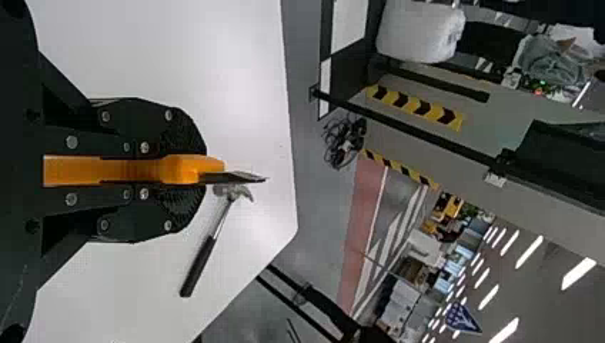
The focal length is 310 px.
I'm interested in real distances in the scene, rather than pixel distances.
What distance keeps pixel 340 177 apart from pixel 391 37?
1.367m

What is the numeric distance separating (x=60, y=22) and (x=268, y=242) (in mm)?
626

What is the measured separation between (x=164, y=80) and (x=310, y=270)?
3527 millimetres

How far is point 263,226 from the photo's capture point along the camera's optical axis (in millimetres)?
740

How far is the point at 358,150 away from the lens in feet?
9.552

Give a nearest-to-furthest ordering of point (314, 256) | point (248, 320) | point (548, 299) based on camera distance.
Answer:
point (248, 320), point (314, 256), point (548, 299)

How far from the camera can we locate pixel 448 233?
10.026m

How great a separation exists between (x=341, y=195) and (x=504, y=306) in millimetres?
5120

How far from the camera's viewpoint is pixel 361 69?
2404mm

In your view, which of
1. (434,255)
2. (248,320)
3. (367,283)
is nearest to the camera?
(248,320)

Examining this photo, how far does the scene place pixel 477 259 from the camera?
32.120ft

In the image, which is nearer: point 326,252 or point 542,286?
point 326,252

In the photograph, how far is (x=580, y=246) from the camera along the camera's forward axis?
2143 millimetres

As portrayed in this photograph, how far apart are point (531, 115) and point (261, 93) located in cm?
248.9

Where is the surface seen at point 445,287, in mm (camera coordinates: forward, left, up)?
(9711, -4521, -3722)

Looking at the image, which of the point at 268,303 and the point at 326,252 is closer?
the point at 268,303

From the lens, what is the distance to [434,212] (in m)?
9.628

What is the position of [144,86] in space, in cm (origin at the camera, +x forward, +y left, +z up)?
(37.4, 19.2, 10.2)

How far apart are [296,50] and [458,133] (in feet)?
4.710

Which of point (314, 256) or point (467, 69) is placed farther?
point (314, 256)

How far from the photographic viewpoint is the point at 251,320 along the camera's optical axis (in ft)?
9.933

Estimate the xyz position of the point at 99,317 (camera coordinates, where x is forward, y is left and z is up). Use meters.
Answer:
(0.473, 0.314, -0.228)

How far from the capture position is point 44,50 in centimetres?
28.7
